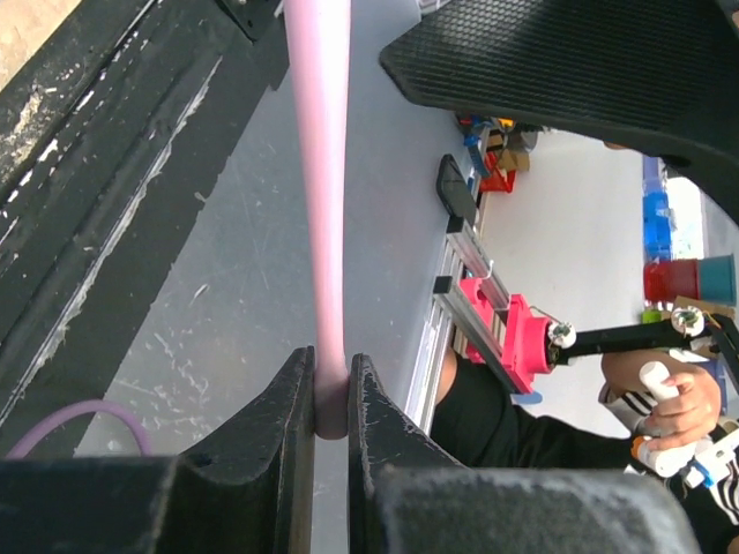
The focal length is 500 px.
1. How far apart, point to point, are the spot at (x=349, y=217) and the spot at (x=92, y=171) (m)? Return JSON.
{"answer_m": 0.292}
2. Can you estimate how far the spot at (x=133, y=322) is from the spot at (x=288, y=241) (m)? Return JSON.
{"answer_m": 0.176}
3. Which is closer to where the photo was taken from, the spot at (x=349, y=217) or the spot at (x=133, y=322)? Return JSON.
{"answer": "spot at (x=133, y=322)"}
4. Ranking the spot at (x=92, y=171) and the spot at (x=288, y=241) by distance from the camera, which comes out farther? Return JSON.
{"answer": "spot at (x=288, y=241)"}
